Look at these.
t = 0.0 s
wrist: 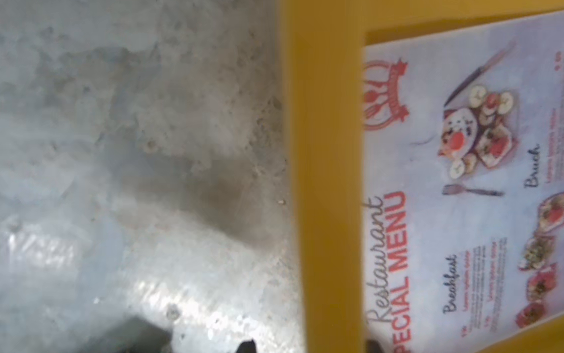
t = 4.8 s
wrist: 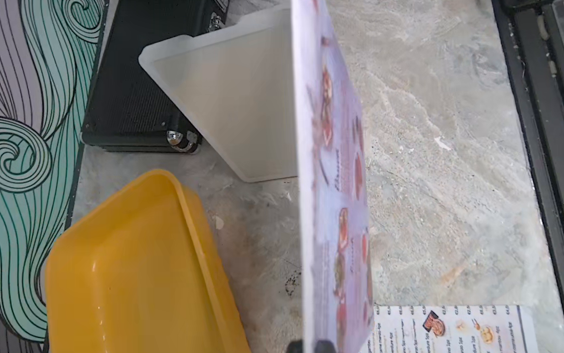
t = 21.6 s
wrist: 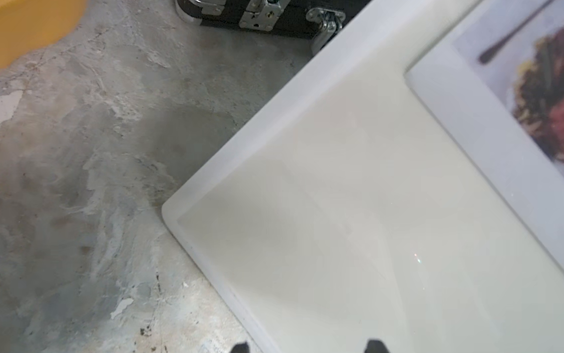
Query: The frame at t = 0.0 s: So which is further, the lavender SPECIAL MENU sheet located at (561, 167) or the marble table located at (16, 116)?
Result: the lavender SPECIAL MENU sheet
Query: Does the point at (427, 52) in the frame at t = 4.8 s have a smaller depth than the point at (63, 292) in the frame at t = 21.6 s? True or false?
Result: false
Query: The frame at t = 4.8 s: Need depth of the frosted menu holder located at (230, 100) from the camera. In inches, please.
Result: 13.8 inches
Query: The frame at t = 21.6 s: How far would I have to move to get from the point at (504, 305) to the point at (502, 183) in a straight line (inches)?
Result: 1.7 inches
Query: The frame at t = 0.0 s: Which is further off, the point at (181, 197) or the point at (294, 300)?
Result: the point at (294, 300)
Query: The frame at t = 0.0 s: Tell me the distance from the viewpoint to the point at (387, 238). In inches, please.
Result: 5.2 inches
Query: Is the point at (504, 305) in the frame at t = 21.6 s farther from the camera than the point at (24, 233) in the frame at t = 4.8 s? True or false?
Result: false
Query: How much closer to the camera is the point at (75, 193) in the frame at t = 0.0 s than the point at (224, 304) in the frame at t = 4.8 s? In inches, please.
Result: 12.6 inches
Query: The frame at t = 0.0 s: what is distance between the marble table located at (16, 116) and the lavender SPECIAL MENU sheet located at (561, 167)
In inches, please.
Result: 7.7 inches
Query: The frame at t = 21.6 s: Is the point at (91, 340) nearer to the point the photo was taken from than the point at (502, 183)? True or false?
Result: false
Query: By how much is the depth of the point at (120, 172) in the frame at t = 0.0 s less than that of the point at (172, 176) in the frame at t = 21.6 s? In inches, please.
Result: 4.2 inches
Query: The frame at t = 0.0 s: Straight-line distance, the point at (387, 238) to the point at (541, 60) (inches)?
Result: 3.4 inches
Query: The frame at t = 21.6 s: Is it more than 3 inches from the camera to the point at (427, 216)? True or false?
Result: true
